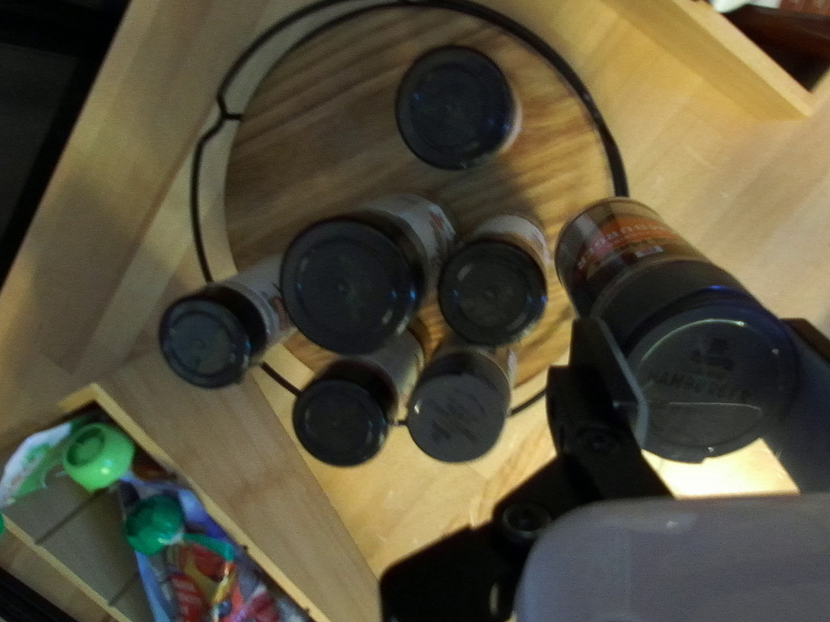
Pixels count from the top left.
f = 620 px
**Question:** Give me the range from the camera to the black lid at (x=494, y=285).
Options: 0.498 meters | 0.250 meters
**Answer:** 0.250 meters

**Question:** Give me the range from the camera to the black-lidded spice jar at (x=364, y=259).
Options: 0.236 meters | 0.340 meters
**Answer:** 0.236 meters

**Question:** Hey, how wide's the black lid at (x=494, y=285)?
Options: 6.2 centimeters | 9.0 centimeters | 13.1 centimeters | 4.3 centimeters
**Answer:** 4.3 centimeters

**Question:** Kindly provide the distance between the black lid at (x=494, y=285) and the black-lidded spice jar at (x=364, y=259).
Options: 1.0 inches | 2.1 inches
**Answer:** 2.1 inches

